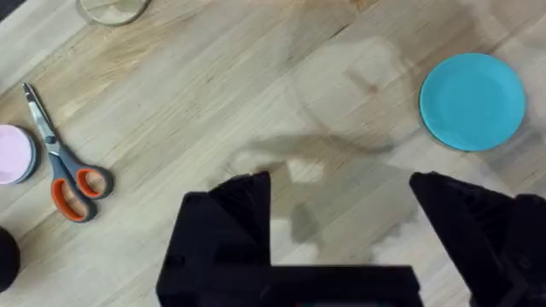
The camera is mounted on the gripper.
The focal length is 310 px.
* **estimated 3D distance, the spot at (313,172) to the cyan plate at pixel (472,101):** 202 mm
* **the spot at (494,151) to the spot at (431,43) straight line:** 148 mm
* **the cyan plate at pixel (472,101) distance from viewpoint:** 363 mm
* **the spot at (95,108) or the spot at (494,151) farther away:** the spot at (95,108)
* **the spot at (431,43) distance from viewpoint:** 377 mm
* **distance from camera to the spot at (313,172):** 384 mm
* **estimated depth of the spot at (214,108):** 402 mm
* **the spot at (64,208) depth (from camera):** 406 mm
